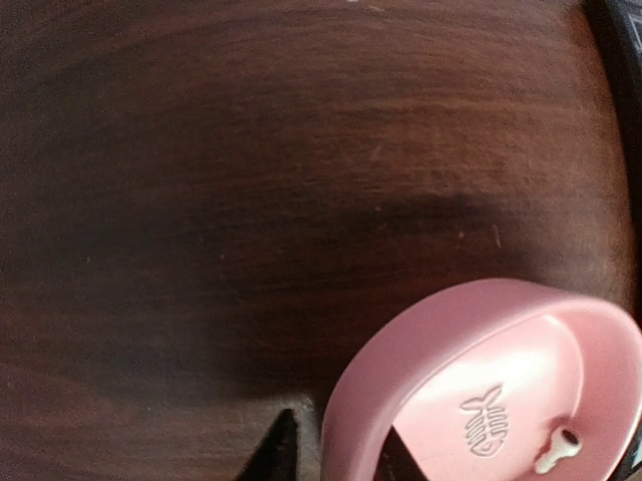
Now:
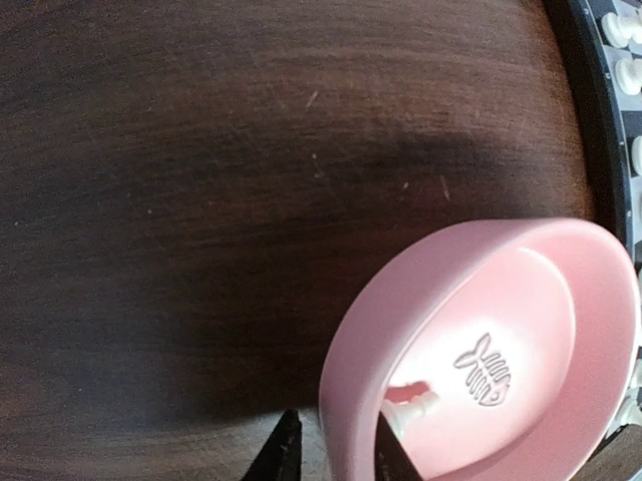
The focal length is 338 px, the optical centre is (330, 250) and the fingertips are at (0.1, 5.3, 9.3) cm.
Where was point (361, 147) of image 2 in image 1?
[421, 199]
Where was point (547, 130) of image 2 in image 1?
[595, 173]
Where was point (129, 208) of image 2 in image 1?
[203, 253]
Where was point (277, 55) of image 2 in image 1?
[342, 108]
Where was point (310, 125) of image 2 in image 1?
[374, 179]
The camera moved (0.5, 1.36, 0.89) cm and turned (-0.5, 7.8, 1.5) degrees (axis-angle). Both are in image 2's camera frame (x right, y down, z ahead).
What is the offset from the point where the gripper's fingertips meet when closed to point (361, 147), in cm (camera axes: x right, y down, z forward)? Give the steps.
Match in image 1: (421, 199)
Lens distortion: small
Corrected for the turn = (421, 199) rotated by (0.5, -7.8, -1.5) degrees = (372, 196)
Parallax in y = 196 - 147 = 49 px
Pixels from centre = 196 - 250 = -54 px
Depth = (focal length · move down - pixels from centre · move ahead) / parallax = (338 · 1.36 - (-54) · 0.89) / 49 = (459.68 - (-48.06)) / 49 = 507.74 / 49 = 10.4 cm
Right of the camera = (x - centre x) · depth / focal length = (361 - 330) · 10.4 / 338 = 1.0 cm
Down from the camera = (y - centre y) · depth / focal length = (147 - 250) · 10.4 / 338 = -3.2 cm
Offset = (right, down, depth) - fingertips = (1.0, -3.2, 10.4) - (0.1, 5.3, 9.3) = (0.9, -8.5, 1.1) cm
Between the fingers? no
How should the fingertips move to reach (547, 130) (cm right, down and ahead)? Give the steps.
Match in image 1: (595, 173)
Lens distortion: too large to triangulate
Depth by eye ≈ 11.5 cm
Right of the camera ≈ 9.0 cm
Down from the camera ≈ -5.0 cm
Offset = (right, down, depth) - fingertips = (9.0, -5.0, 11.5) - (0.1, 5.3, 9.3) = (8.9, -10.3, 2.2) cm
Between the fingers? no
